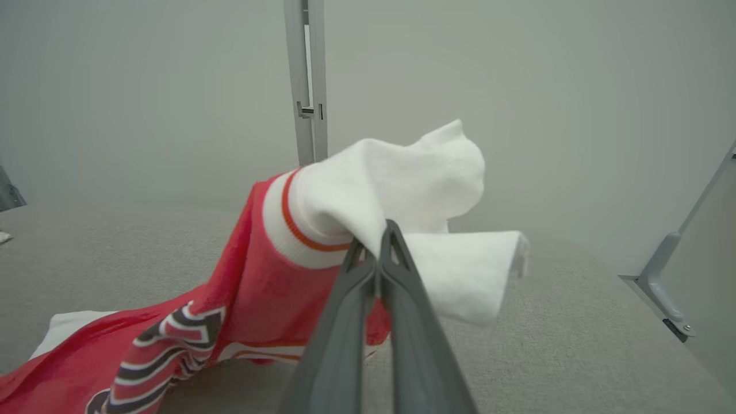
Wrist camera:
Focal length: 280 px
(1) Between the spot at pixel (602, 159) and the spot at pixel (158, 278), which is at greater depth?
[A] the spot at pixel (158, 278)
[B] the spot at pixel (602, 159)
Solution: B
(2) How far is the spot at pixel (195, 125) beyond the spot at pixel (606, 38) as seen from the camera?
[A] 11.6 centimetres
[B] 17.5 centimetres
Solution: B
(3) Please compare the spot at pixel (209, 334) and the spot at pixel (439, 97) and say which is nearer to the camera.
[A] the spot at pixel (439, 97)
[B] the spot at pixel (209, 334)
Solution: B
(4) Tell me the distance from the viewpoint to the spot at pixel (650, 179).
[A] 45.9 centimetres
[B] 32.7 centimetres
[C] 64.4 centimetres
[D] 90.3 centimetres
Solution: C
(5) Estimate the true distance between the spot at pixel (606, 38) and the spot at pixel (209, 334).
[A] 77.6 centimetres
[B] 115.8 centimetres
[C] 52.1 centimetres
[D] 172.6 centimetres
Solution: A
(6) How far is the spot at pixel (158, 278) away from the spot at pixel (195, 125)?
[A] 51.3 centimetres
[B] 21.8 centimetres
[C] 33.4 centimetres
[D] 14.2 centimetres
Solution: A
